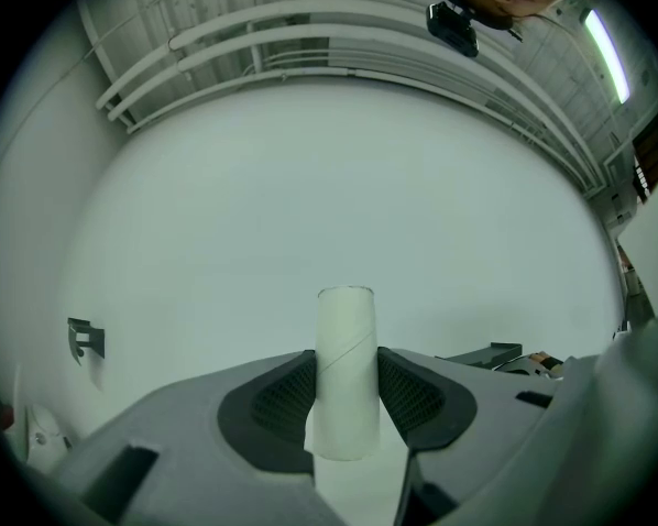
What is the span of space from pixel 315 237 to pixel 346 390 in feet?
1.077

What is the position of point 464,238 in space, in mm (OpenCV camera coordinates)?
(378, -72, 380)

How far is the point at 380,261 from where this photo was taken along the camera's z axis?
359 millimetres

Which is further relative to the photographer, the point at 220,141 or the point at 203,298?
the point at 220,141

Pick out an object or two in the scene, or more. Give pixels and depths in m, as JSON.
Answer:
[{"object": "tube", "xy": [348, 370], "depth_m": 0.097}]

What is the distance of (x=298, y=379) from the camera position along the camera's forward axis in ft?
0.273

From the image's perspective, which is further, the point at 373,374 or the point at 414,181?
the point at 414,181

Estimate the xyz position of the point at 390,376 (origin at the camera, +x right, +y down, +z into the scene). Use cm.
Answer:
(3.8, 7.2, 8.8)

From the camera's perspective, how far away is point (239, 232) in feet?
1.284

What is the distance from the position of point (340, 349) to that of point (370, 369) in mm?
26

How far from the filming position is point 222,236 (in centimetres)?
38.9

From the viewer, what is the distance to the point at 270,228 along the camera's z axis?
395 mm

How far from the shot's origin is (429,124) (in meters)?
0.608

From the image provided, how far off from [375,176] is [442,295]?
0.377m

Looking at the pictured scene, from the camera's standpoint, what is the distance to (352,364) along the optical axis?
0.098 metres

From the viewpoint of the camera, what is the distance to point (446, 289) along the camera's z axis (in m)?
0.328

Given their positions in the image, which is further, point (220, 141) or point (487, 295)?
point (220, 141)

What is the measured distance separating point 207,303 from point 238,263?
11.8 cm
